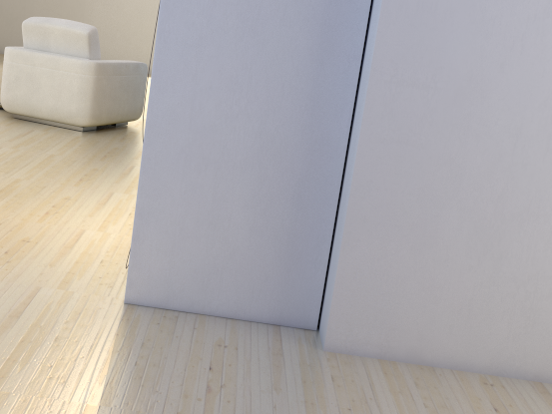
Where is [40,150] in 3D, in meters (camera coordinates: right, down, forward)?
(-1.61, -0.39, 5.95)

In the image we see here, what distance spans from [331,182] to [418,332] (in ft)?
1.96

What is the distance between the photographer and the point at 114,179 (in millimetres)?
5383

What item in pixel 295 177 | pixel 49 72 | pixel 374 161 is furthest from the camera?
pixel 49 72

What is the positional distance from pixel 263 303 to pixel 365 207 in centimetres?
56

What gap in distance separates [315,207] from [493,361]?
2.63 ft

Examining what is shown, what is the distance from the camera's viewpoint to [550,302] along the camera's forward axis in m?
3.08

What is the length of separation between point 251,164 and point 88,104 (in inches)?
158

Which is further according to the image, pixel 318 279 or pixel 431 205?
pixel 318 279

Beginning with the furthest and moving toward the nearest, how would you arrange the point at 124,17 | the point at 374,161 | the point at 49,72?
the point at 124,17 → the point at 49,72 → the point at 374,161

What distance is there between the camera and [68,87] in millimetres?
6839

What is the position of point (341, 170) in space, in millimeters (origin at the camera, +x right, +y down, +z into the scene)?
(231, -131, 3157)

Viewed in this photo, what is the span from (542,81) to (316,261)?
982 millimetres

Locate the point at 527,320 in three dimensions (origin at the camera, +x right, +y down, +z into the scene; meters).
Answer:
(0.85, 0.38, 3.09)

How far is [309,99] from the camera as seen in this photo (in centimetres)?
310

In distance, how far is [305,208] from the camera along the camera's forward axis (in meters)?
3.18

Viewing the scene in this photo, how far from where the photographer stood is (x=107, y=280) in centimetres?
347

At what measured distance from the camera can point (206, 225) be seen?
125 inches

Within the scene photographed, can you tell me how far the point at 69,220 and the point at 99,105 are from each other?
9.31 ft

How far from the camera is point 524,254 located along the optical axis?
3.04 metres

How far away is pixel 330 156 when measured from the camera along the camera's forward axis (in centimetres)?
314

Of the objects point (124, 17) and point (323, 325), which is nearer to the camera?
point (323, 325)

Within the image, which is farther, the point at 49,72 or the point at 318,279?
the point at 49,72
